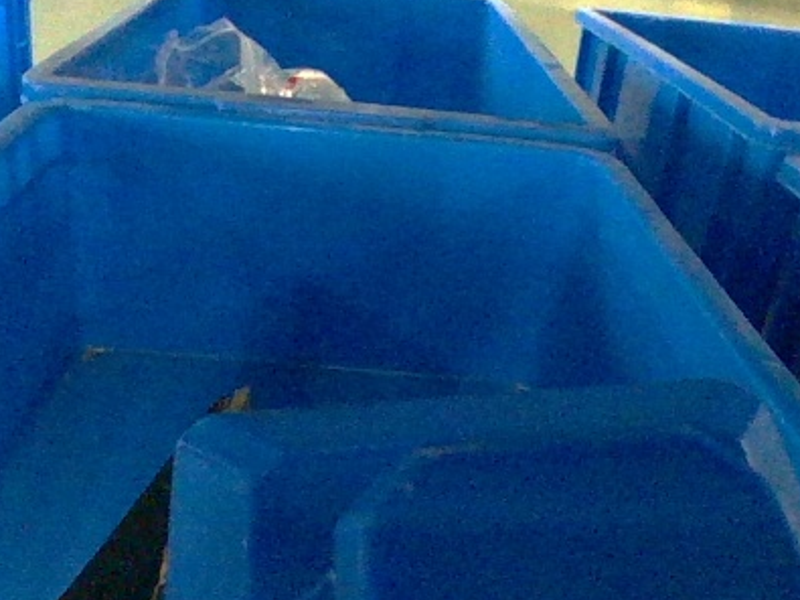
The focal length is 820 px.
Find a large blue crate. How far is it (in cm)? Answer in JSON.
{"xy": [478, 78], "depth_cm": 88.8}
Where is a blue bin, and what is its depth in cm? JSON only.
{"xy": [707, 100], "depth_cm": 55.4}
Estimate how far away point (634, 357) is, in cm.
36.4
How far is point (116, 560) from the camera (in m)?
0.072
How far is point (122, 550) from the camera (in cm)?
7.3
